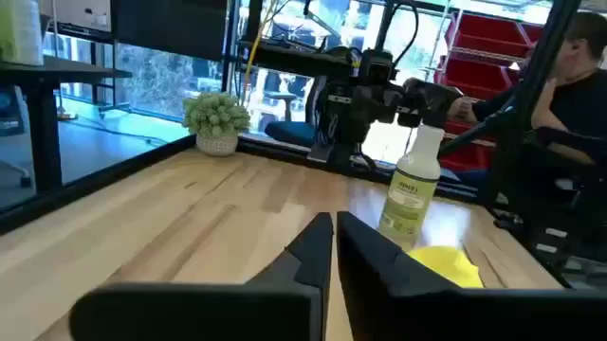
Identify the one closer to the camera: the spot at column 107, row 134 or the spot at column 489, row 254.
The spot at column 489, row 254
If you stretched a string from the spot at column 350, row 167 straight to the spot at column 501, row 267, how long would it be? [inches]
15.0 inches
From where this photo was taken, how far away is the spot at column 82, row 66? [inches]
52.8 inches
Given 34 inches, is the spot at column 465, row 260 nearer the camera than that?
Yes
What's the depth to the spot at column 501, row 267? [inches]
18.9 inches
